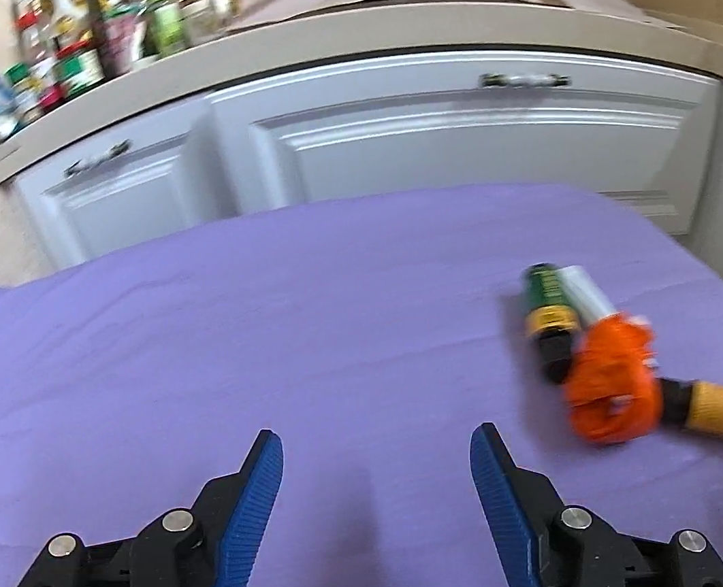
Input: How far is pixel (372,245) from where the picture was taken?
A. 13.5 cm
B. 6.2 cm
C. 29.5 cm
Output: C
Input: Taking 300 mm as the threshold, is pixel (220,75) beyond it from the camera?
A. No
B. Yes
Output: B
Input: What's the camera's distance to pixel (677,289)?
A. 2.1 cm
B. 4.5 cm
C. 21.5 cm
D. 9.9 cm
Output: C
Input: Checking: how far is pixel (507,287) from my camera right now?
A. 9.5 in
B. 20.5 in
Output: A
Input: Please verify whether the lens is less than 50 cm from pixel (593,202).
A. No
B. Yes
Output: B
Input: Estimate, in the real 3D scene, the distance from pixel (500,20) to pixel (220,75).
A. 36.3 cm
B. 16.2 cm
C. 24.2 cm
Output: A
